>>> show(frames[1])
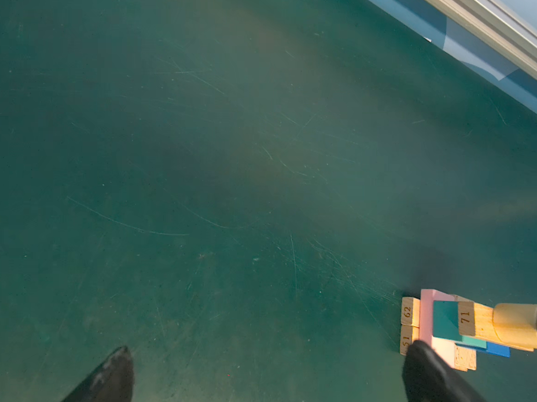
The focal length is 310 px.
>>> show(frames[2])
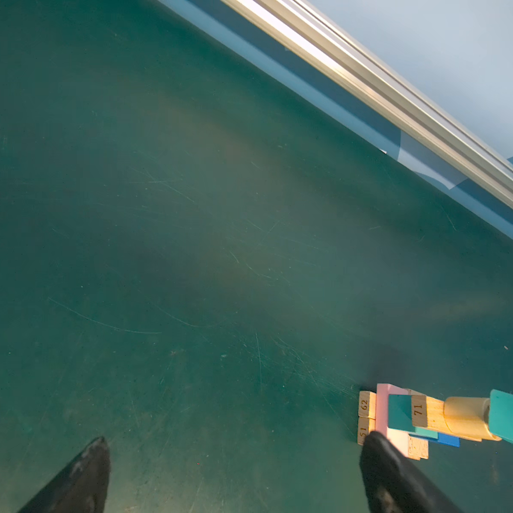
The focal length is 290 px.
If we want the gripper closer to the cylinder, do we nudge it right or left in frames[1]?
Right.

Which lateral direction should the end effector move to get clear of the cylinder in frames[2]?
Left.

